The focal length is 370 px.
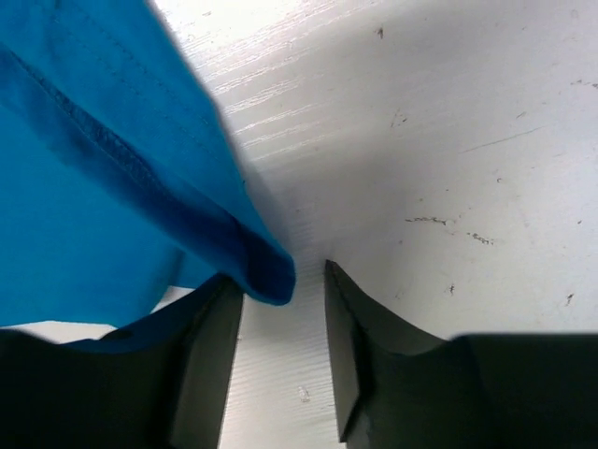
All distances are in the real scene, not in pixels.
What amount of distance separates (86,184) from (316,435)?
180 millimetres

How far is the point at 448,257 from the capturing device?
0.475ft

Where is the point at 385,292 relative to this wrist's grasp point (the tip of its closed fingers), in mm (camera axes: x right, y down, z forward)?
(43, 10, 5)

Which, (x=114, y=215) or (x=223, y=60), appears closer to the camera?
(x=223, y=60)

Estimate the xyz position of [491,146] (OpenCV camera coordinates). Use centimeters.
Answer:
(6.4, -2.8, 12.1)

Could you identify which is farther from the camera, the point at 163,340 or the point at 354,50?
the point at 354,50

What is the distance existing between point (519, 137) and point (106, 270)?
6.29 inches

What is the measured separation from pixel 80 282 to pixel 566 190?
0.626 feet

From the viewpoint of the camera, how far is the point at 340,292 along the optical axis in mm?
107

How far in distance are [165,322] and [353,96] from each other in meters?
0.09

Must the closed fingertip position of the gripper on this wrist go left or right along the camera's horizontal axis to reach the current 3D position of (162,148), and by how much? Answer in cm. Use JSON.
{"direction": "left", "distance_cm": 3.7}

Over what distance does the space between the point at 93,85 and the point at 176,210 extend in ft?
0.14

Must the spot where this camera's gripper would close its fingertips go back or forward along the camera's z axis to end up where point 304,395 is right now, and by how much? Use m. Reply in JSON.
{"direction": "forward", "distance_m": 0.042}

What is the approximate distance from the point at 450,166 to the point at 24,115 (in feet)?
0.45

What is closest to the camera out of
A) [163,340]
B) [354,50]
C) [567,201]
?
[163,340]

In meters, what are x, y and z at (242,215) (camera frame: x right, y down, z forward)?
(-0.020, -0.005, 0.126)

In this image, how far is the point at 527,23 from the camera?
0.10 metres

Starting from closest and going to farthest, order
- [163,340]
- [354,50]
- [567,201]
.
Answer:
[163,340], [354,50], [567,201]

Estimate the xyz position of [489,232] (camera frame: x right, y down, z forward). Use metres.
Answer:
(0.072, 0.001, 0.138)

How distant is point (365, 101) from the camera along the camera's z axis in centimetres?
11.5

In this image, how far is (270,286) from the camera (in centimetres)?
13.9

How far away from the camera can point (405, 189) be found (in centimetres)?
13.0

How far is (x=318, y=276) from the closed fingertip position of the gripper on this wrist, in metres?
0.01

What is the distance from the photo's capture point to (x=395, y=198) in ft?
0.43

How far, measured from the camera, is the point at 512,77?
0.11 m

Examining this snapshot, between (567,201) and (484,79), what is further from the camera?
(567,201)

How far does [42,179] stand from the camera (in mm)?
126
